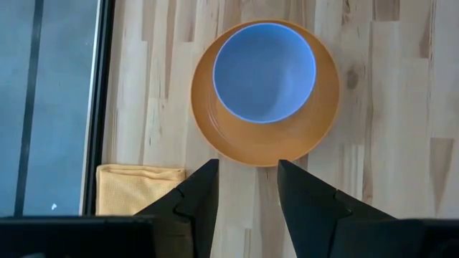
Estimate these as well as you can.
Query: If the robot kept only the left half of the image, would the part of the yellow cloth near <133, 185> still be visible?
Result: Yes
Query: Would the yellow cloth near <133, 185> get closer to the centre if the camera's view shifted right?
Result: No
